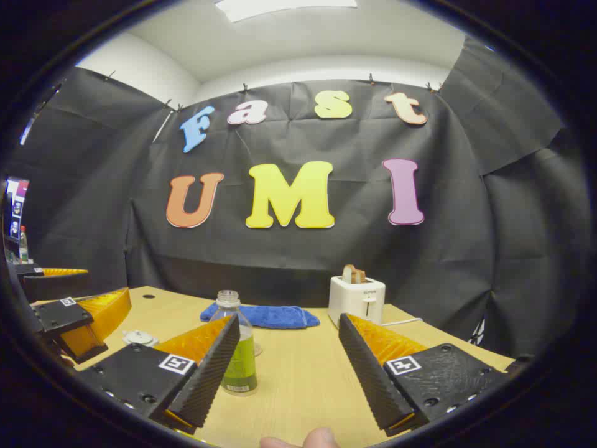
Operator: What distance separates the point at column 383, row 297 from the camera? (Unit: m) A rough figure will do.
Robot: 0.46 m
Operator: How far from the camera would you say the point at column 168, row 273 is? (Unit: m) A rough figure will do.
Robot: 0.79 m
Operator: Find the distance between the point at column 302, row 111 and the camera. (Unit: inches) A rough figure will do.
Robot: 36 in
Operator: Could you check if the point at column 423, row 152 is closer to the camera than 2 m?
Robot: yes
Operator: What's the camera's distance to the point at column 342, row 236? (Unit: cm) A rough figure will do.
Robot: 72 cm
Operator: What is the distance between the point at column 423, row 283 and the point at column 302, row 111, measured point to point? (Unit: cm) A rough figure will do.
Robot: 107 cm
